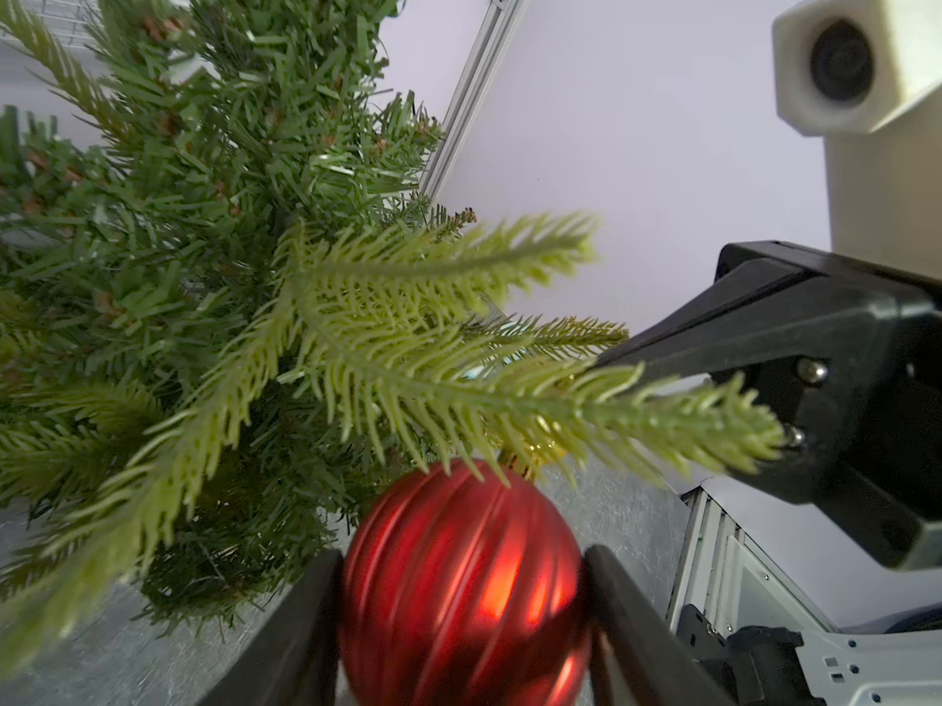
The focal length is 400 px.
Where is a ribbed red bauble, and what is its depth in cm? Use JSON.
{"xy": [465, 626], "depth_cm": 6.7}
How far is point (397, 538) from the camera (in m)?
0.075
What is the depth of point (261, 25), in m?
0.108
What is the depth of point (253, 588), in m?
0.170
